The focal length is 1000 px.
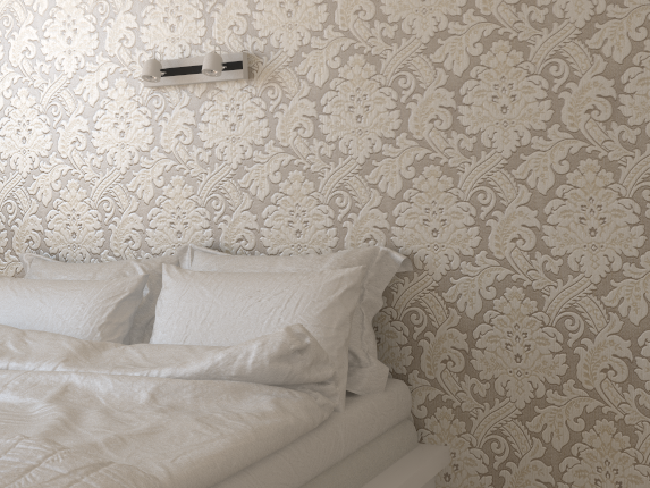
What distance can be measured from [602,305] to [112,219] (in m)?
1.37

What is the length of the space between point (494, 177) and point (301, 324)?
1.89ft

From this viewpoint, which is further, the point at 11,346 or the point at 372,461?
the point at 11,346

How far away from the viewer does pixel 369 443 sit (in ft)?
7.54

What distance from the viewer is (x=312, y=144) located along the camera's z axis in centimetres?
258

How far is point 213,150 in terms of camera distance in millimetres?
2711

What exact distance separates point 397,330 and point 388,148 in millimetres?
449

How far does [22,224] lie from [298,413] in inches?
55.0

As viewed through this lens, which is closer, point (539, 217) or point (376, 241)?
point (539, 217)

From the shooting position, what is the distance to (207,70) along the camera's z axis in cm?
260

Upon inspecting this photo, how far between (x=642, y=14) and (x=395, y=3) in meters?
0.59

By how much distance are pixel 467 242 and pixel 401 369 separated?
360 mm

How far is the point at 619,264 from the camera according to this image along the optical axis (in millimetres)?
2281

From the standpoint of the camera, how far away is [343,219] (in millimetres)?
2561

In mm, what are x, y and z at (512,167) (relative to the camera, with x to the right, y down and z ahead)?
(438, -180, 2363)

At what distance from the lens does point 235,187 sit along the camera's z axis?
2.69m

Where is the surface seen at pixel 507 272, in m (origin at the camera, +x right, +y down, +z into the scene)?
(0.43, 0.06, 2.39)

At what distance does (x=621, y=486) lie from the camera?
7.63ft

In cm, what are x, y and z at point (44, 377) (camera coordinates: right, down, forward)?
(-60, 28, 217)

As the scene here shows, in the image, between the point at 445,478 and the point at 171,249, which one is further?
the point at 171,249

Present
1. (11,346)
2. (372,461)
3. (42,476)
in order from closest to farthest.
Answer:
(42,476), (372,461), (11,346)

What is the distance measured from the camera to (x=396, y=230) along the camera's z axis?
2502 mm

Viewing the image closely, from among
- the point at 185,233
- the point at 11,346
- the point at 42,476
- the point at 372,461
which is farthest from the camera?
the point at 185,233
